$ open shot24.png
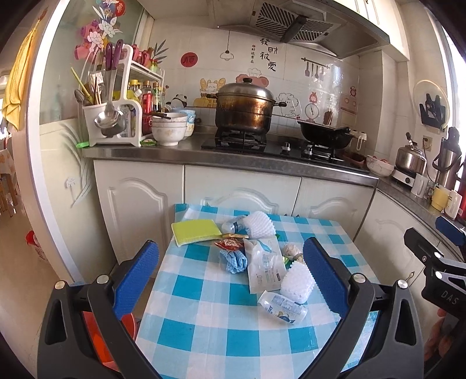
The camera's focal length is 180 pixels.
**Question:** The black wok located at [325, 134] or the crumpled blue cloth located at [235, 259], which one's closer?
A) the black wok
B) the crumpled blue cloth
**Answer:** B

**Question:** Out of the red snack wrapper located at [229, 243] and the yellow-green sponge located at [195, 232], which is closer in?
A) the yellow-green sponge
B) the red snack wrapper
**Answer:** B

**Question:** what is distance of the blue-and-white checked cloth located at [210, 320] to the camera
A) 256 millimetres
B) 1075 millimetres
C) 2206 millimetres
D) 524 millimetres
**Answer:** A

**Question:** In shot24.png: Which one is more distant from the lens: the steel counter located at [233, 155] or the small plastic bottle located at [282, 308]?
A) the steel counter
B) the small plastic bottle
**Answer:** A

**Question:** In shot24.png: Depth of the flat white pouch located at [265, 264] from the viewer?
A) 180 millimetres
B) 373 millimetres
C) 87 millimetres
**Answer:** B

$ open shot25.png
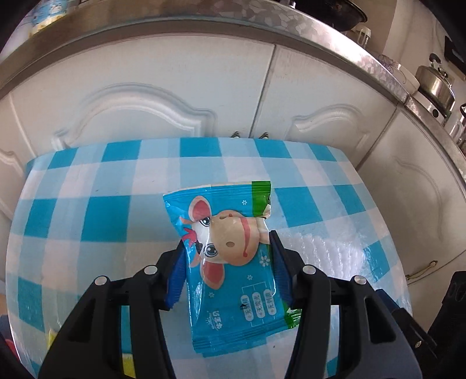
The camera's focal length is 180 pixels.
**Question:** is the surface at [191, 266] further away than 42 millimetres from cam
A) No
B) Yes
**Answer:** B

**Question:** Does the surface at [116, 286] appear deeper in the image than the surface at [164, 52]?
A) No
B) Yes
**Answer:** A

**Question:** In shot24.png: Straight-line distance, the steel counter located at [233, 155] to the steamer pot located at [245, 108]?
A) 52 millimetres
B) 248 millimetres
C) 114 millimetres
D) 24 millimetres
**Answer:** B

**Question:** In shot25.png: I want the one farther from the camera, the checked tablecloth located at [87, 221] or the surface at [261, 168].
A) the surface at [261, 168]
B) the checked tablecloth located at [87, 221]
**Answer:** A

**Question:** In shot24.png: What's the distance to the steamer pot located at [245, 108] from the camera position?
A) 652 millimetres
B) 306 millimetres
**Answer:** A

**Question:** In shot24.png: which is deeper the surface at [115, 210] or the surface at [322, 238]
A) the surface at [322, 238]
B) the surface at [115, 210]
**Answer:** B

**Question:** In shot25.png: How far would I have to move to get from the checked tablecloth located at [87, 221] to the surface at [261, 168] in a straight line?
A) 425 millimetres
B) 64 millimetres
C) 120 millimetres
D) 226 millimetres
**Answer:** D

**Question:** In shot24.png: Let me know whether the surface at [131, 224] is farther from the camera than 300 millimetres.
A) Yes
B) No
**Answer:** A

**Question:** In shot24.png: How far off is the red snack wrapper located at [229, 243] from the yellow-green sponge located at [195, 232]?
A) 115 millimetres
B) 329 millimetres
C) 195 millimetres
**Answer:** A

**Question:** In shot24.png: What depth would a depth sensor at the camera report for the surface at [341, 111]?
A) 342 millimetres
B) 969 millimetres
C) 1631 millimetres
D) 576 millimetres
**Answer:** B

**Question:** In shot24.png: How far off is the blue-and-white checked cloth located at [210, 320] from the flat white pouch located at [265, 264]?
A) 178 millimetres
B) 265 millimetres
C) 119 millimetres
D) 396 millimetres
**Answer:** A

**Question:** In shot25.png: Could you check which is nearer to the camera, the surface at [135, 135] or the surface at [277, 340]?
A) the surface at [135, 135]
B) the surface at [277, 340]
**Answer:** B

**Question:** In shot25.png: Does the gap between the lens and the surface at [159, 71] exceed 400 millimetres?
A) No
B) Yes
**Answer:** A

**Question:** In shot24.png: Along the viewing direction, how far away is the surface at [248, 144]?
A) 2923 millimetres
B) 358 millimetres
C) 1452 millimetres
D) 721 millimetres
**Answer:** D

